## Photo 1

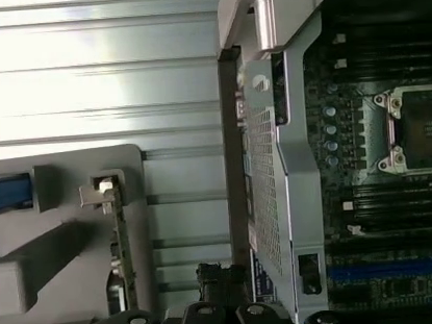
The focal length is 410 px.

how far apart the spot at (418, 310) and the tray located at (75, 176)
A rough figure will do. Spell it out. three hundred nineteen millimetres
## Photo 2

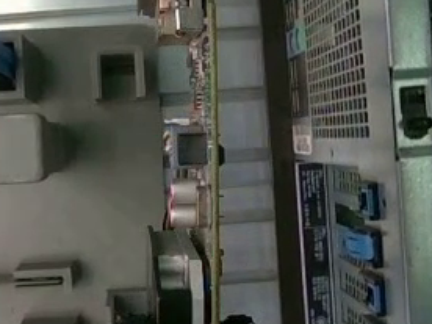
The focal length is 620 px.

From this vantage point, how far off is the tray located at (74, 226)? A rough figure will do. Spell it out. three hundred eighty-nine millimetres
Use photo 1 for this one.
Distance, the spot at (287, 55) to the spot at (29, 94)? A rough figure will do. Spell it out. two hundred forty-seven millimetres
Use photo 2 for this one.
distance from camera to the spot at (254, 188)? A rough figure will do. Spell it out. four hundred six millimetres
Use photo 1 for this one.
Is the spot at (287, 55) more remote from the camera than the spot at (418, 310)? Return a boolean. false
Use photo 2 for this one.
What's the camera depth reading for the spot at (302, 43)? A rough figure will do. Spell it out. three hundred fifty-five millimetres
